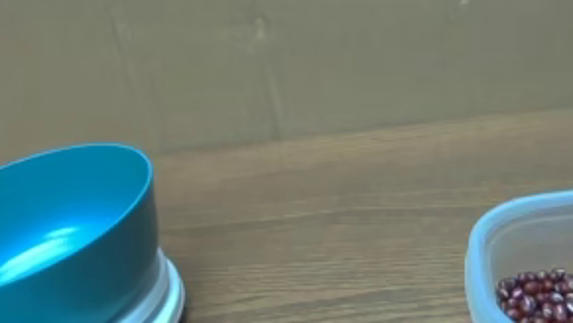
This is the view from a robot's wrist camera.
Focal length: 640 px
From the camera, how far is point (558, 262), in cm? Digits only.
33.0
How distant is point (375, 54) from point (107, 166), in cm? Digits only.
28.2
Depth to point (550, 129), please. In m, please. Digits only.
0.554
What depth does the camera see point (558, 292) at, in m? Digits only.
0.310
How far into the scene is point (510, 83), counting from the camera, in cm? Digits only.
58.8
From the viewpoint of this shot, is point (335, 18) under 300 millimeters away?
No.
